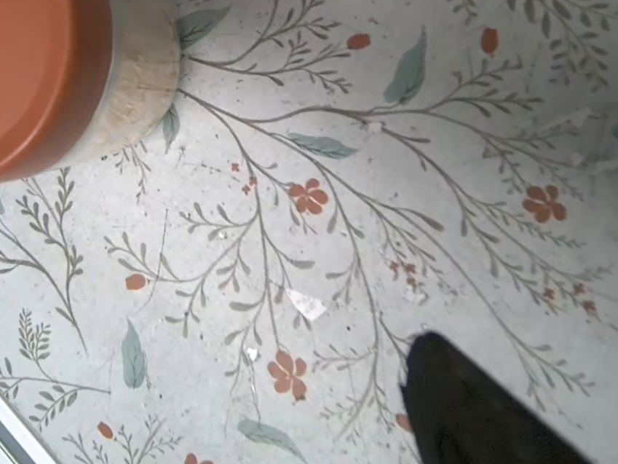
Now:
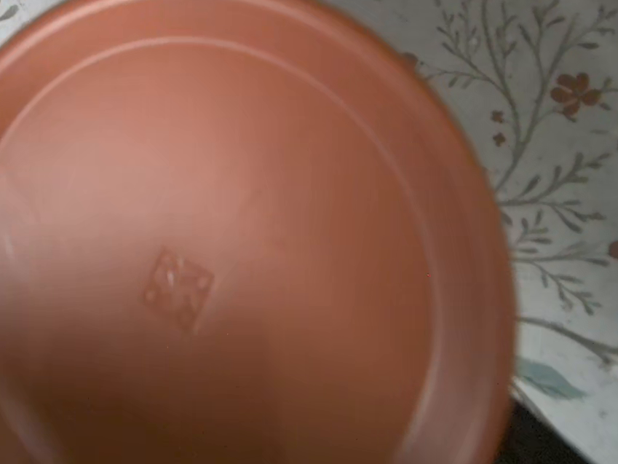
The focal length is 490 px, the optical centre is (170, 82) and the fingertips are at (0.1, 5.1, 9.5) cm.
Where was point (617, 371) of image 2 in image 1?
[372, 127]
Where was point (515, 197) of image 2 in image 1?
[281, 27]
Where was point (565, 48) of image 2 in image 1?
out of view
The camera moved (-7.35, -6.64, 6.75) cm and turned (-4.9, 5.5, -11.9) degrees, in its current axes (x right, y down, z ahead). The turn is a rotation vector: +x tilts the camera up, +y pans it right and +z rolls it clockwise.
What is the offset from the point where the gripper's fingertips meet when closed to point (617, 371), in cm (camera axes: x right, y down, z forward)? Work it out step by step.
Match in image 1: (372, 127)
Lens distortion: small
Corrected for the turn = (372, 127) rotated by (4.9, -5.5, 11.9) degrees = (309, 119)
Shift in x = 309 - 617 = -308 px
Pixels from centre = 309 - 170 = 139 px
Depth = (focal length · move right - pixels from centre · move ahead) / shift = (490 · (-7.35) - 139 · 6.75) / (-308) = (-3601.5 - 938.25) / (-308) = -4539.75 / (-308) = 14.7 cm
Right of the camera ≈ 13.5 cm
Down from the camera ≈ 8.1 cm
Offset = (right, down, depth) - fingertips = (13.5, 8.1, 14.7) - (0.1, 5.1, 9.5) = (13.4, 3.0, 5.2) cm
Would the fingertips close on that exact spot? no
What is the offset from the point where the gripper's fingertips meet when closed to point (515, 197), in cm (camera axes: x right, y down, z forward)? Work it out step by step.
Match in image 1: (281, 27)
Lens distortion: small
Corrected for the turn = (281, 27) rotated by (4.9, -5.5, 11.9) degrees = (247, 5)
Shift in x = 247 - 515 = -268 px
Pixels from centre = 247 - 170 = 77 px
Depth = (focal length · move right - pixels from centre · move ahead) / shift = (490 · (-7.35) - 77 · 6.75) / (-268) = (-3601.5 - 519.75) / (-268) = -4121.25 / (-268) = 15.4 cm
Right of the camera ≈ 10.9 cm
Down from the camera ≈ 3.4 cm
Offset = (right, down, depth) - fingertips = (10.9, 3.4, 15.4) - (0.1, 5.1, 9.5) = (10.8, -1.7, 5.9) cm
Would the fingertips close on that exact spot? no
